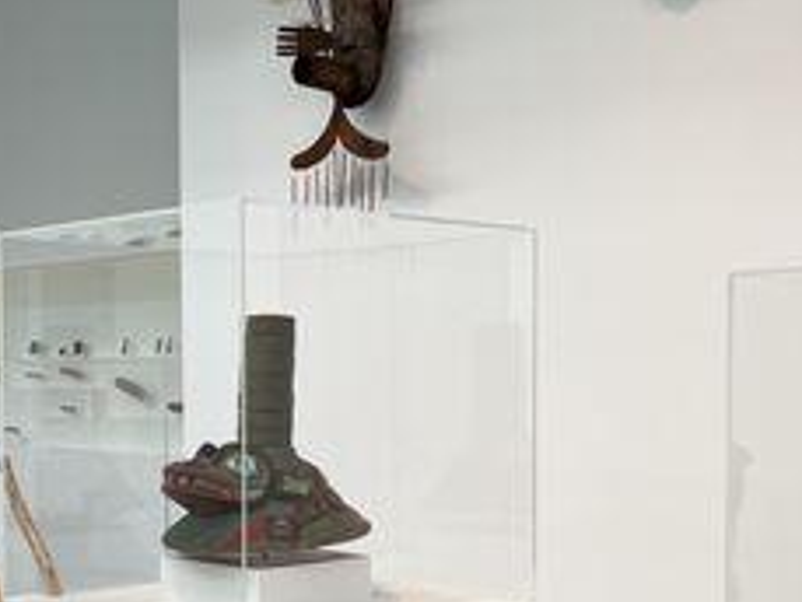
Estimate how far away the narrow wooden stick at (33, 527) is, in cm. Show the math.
Opposite edges: (1, 462), (57, 595)
True span ~ 24.8 cm
Span in the image = sqrt((57 - 1)**2 + (595 - 462)**2) = 144 px
Focal length ~ 1480 px
Distance = focal length * true span / span in the image = 1480 * 24.8 / 144 = 254.9 cm
